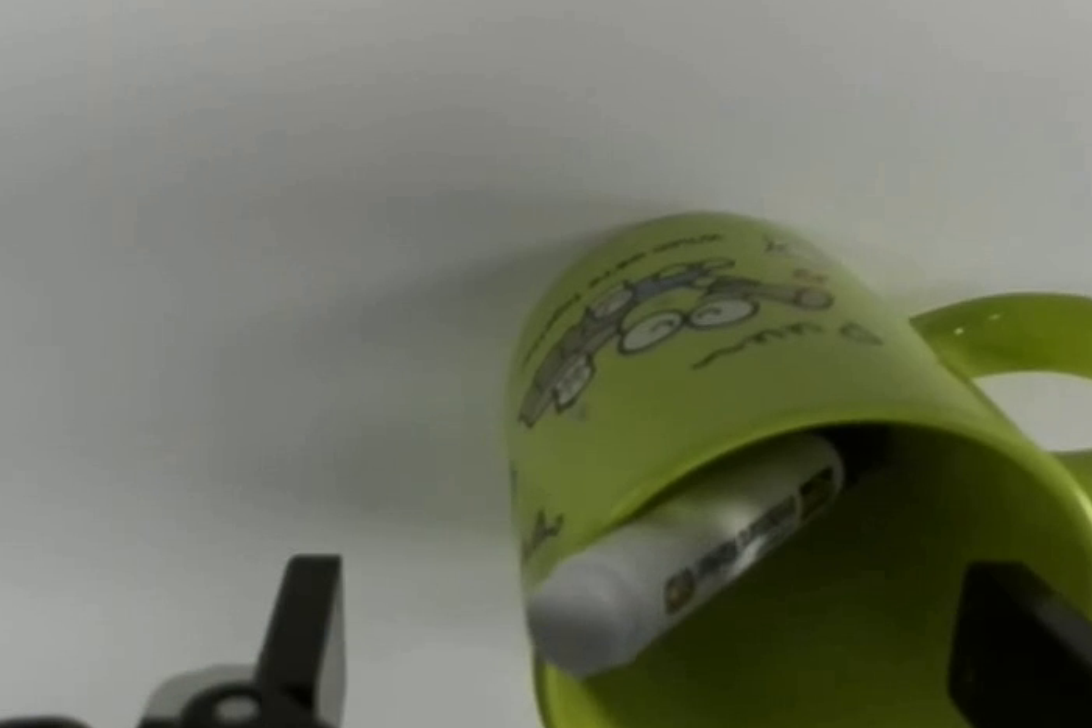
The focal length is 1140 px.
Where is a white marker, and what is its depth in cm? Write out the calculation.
Position in the image: (670, 561)
Edges: (654, 509), (718, 591)
Apparent size = sqrt((718 - 654)^2 + (591 - 509)^2) = 104 px
Physical size ≈ 1.4 cm
Depth = focal length * physical size / apparent size = 1140 * 1.4 / 104 = 15.3 cm
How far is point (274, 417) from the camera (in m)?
0.256
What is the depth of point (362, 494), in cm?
26.6
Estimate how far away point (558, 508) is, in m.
0.173
